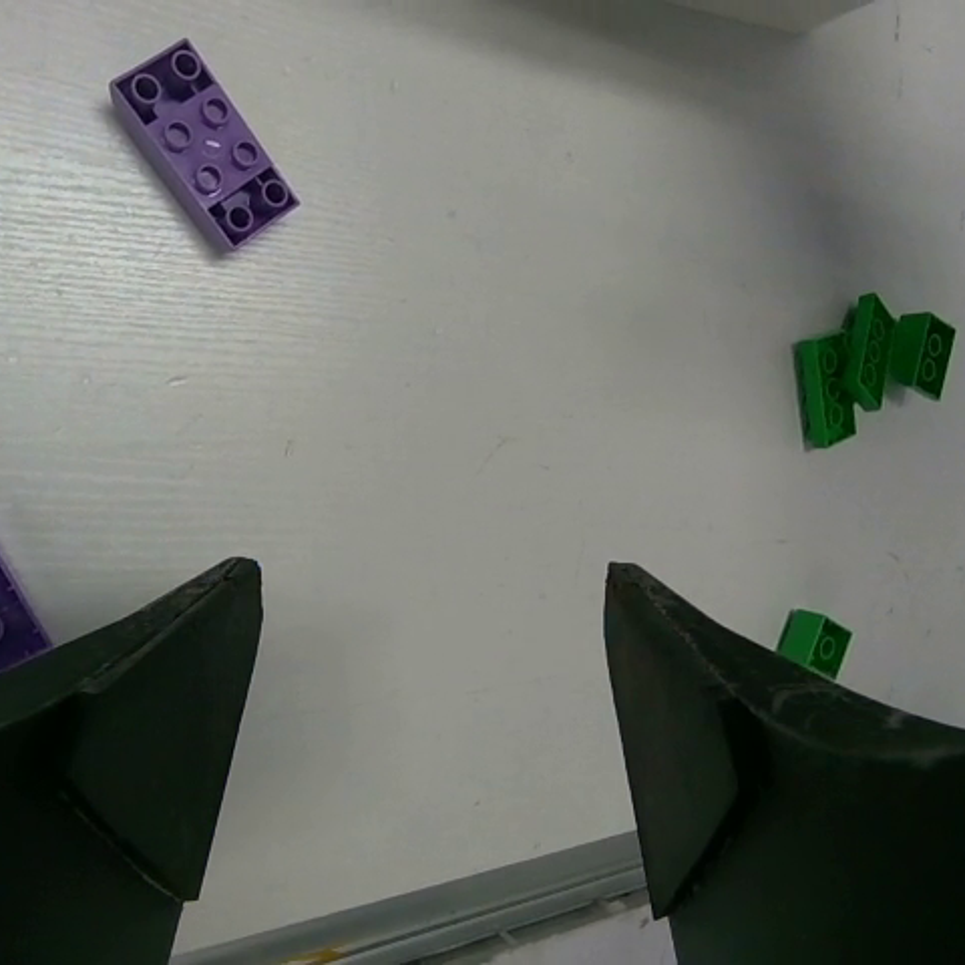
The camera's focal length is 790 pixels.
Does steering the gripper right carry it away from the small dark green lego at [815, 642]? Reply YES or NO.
NO
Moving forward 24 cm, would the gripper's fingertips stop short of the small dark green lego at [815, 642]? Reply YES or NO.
NO
